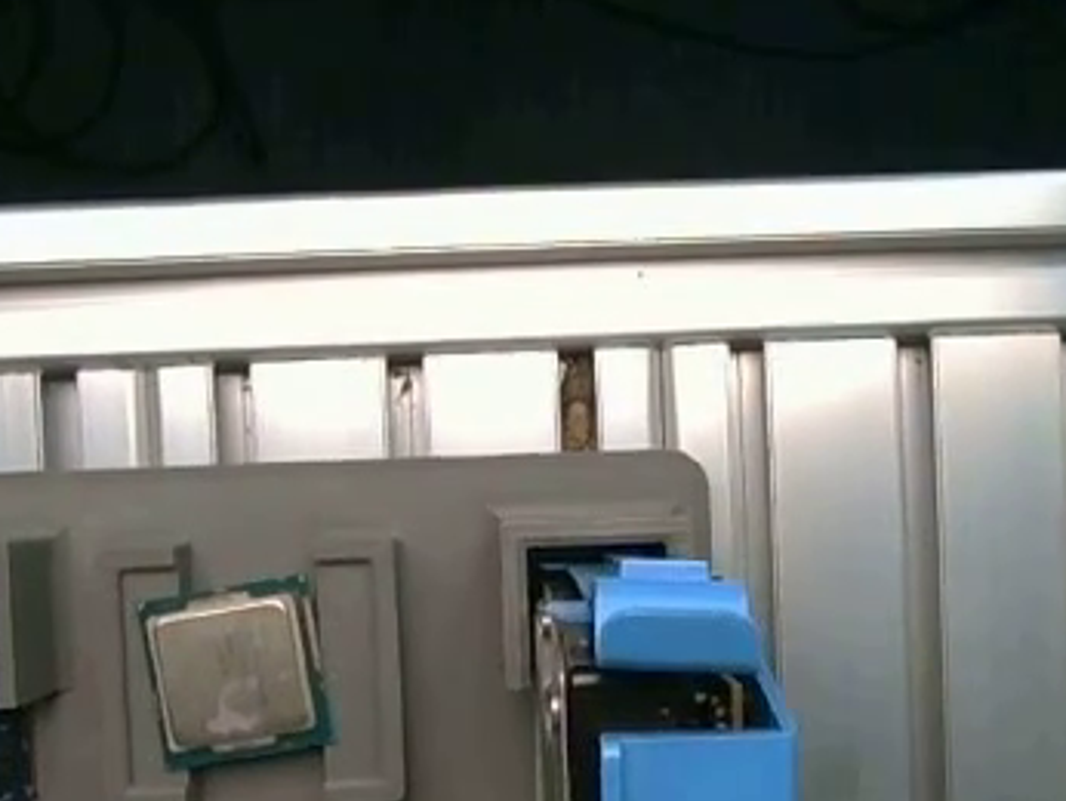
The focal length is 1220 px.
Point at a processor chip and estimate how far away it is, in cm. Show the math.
Location: (235, 663)
Edge pixels: (223, 593), (251, 756)
Apparent size = sqrt((251 - 223)^2 + (756 - 593)^2) = 165 px
Real size ≈ 3.6 cm
Distance from the camera = focal length * real size / apparent size = 1220 * 3.6 / 165 = 26.6 cm
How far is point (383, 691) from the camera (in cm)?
26.8
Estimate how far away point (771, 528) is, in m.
0.288
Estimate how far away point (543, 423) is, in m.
0.284
